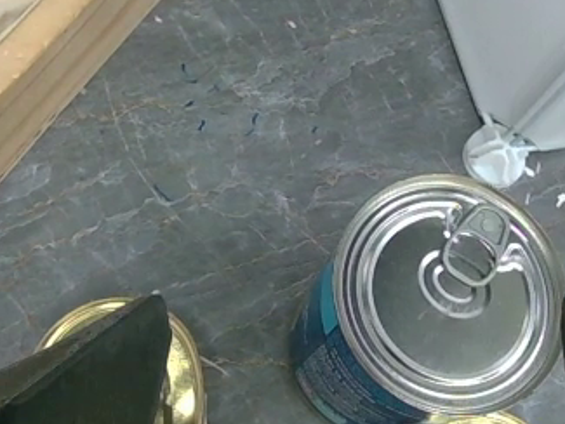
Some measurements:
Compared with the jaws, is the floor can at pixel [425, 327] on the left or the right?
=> right
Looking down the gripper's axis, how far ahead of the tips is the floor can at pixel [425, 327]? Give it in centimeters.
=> 3.8 cm
